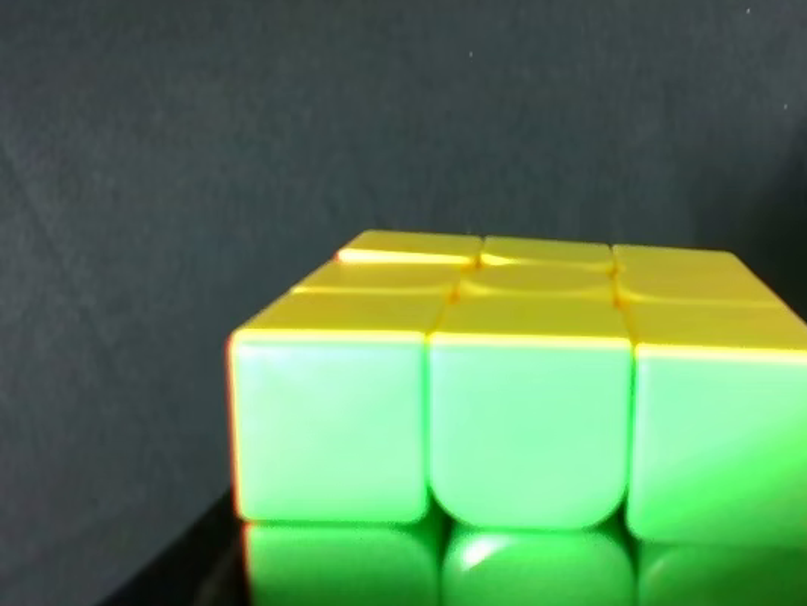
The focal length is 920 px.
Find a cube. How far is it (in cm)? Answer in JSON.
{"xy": [327, 367], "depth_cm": 8.5}
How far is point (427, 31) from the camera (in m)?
0.297
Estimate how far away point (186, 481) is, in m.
0.325
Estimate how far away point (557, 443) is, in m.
0.085
